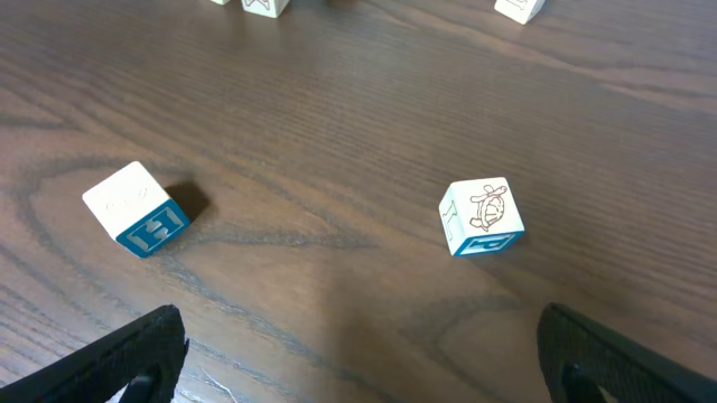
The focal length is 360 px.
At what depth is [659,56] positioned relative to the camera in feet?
0.906

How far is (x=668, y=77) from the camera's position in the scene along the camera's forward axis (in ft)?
0.872

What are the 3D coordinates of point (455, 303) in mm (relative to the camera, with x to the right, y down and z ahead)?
(51, 53, 183)

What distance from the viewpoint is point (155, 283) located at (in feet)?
0.598

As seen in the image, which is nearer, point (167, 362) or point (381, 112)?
point (167, 362)

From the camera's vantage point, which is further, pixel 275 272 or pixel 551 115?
pixel 551 115

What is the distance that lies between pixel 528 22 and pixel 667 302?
0.725 feet

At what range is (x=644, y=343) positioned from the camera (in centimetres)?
17.8

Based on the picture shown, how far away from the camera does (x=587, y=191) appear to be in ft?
0.712

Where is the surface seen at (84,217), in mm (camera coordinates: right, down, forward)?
(-148, 10, 197)

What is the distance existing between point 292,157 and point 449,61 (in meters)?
0.138

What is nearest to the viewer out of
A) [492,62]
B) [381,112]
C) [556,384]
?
[556,384]

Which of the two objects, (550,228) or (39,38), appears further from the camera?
(39,38)

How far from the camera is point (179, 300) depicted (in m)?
0.179

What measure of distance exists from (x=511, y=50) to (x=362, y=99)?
0.125 metres

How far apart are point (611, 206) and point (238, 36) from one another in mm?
274

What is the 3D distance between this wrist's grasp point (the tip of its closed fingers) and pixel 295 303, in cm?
9.2

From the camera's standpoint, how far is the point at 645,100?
0.254m

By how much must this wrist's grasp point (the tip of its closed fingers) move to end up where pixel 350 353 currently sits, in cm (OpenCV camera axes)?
(-0.2, 3.7, 7.6)

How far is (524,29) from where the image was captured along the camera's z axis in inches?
11.20

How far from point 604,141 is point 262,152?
0.720 feet

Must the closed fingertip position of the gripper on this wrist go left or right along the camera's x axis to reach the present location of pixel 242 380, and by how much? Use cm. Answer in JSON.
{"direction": "left", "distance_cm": 5.1}

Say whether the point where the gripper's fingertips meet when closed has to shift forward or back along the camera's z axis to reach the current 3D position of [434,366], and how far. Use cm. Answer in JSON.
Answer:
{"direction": "forward", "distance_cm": 7.5}

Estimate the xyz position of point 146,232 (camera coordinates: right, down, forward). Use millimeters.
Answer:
(-101, 16, 175)

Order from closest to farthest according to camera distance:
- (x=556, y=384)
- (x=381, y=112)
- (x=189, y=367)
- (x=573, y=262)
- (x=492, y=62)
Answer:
(x=556, y=384) → (x=189, y=367) → (x=573, y=262) → (x=381, y=112) → (x=492, y=62)

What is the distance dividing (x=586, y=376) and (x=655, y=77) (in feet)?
0.950

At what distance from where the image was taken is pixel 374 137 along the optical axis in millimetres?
229
